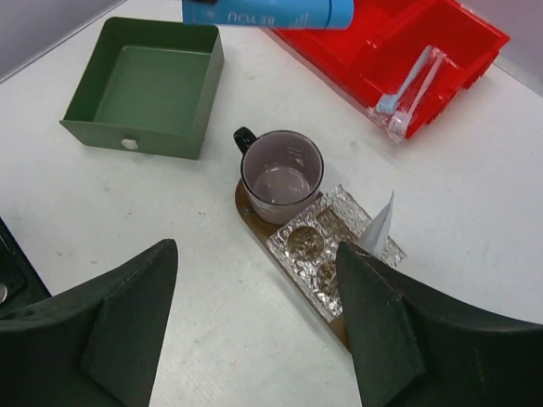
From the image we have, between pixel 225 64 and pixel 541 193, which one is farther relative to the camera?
pixel 225 64

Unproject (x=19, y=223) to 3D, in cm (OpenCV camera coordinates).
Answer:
(-35.7, 2.8, 50.2)

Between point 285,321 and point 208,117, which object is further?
point 208,117

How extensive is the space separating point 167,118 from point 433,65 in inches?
15.77

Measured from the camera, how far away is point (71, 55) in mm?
606

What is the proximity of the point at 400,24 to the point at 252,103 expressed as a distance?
23.1 cm

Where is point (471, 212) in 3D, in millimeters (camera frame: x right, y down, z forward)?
(264, 12, 484)

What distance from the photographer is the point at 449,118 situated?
53.5cm

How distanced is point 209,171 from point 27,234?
0.268 m

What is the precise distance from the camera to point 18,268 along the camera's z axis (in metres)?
0.474

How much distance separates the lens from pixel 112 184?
1.699ft

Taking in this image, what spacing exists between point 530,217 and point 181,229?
18.06 inches

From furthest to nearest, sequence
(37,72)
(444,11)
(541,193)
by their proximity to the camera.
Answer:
(37,72), (444,11), (541,193)

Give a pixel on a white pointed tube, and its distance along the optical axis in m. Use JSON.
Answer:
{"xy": [381, 224], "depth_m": 0.287}

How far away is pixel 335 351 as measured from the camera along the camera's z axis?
16.94 inches

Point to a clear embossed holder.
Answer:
(326, 252)

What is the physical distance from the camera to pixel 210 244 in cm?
48.1

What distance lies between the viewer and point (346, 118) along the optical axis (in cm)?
54.1

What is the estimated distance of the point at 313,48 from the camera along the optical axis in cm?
53.6
